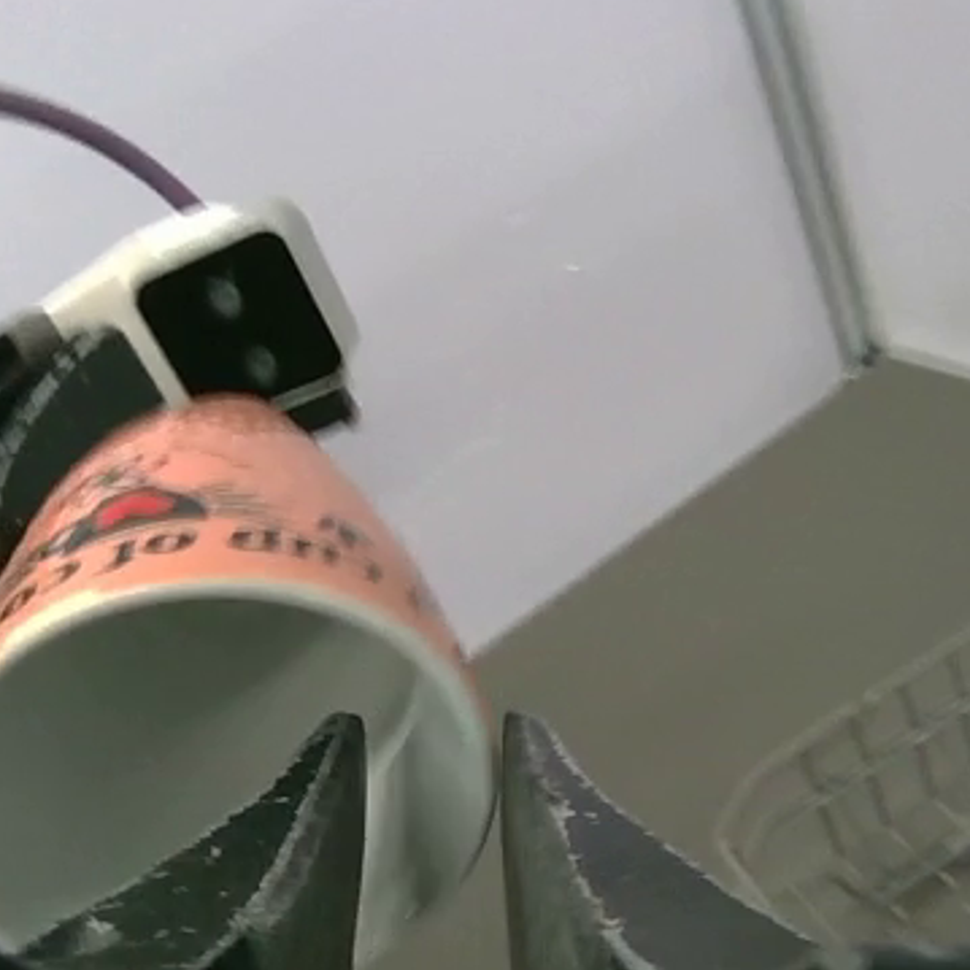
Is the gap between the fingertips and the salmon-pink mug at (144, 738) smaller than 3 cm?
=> No
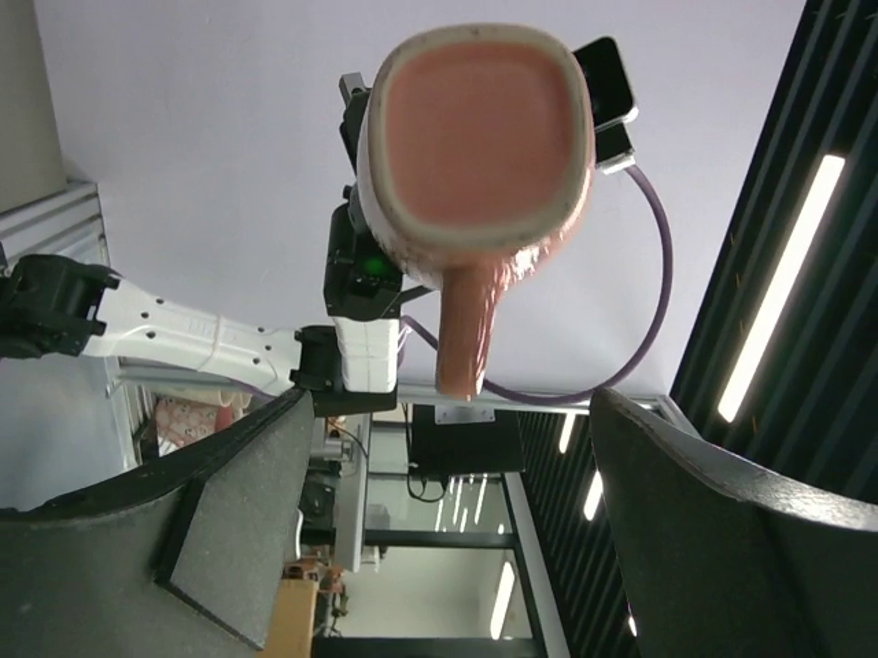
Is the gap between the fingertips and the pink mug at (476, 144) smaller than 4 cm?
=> No
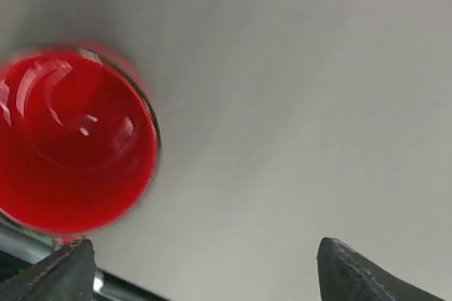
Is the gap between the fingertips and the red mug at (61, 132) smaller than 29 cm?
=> Yes
